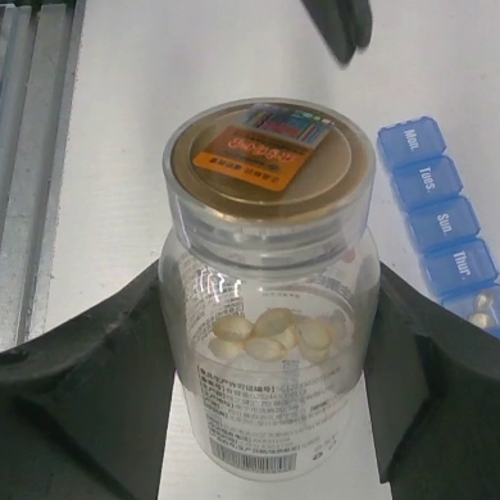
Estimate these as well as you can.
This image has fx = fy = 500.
> What's your best estimate of how long the bottle at pixel (269, 262) is?
9.1 centimeters.
> teleop here, will the bottle at pixel (269, 262) fit between the pads at 2 centimeters open? (Y/N)
N.
